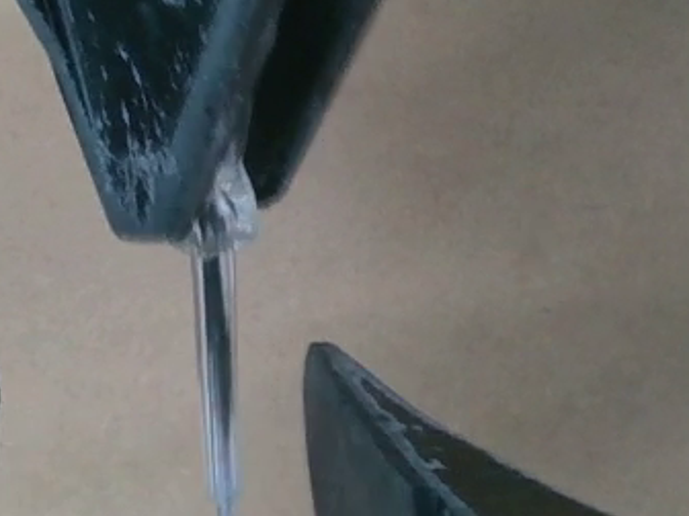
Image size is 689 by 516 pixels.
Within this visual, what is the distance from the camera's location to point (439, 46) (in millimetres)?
248

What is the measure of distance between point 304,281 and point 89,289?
67 millimetres

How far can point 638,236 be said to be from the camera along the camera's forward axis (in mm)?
243

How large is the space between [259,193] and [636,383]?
150 millimetres

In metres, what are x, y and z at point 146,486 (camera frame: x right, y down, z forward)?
(-0.061, 0.070, 0.265)

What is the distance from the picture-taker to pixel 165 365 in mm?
262

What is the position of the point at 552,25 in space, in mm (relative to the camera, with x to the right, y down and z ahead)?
(53, -61, 244)

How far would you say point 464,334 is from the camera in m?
0.250

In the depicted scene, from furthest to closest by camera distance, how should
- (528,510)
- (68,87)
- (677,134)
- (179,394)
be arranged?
(179,394), (677,134), (68,87), (528,510)

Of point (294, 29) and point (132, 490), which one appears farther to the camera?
point (132, 490)

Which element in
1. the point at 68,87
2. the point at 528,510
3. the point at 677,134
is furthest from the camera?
the point at 677,134

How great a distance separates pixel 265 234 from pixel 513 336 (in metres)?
0.073

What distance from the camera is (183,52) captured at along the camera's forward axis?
10.2 centimetres

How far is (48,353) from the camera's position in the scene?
268 millimetres

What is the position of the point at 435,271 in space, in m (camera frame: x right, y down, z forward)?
(0.023, 0.004, 0.251)

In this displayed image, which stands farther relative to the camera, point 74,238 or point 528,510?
point 74,238

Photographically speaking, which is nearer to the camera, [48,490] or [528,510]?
[528,510]

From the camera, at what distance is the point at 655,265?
243 mm

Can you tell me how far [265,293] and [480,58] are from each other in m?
0.087

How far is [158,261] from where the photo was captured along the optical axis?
0.262 meters

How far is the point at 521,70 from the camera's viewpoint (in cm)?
24.6

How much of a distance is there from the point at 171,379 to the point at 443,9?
0.131 meters

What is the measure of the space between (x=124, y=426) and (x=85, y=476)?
2.1 cm
